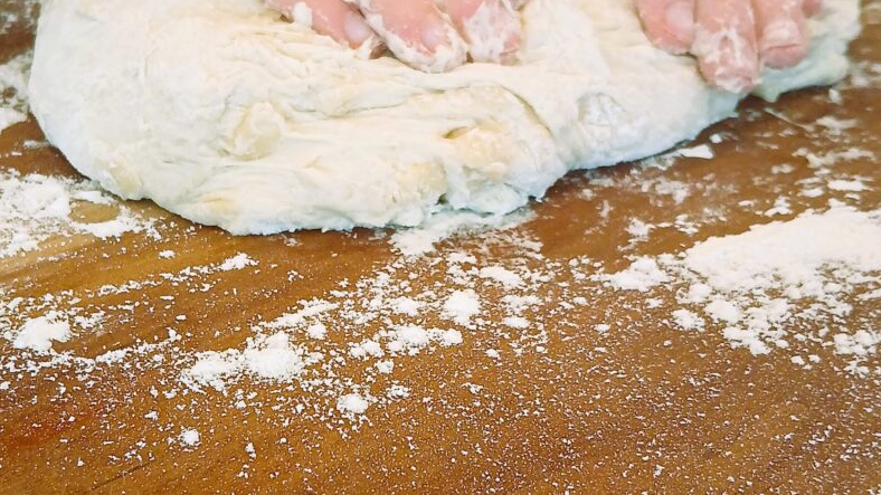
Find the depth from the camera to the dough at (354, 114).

51.1 centimetres

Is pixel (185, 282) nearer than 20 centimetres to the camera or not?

No

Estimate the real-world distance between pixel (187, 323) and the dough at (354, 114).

8.7 centimetres

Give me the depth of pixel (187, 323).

46.9 centimetres

